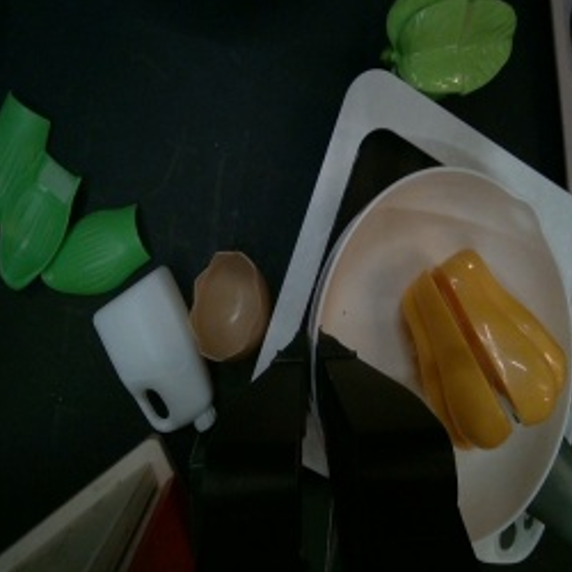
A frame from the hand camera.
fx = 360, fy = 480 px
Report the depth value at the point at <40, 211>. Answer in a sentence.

Relative to the camera, the point at <40, 211> sits at a depth of 0.197 m.

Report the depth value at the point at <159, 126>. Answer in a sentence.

Relative to the camera, the point at <159, 126> sits at a depth of 0.210 m.

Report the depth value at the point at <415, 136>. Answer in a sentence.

Relative to the camera, the point at <415, 136> sits at a depth of 0.174 m.

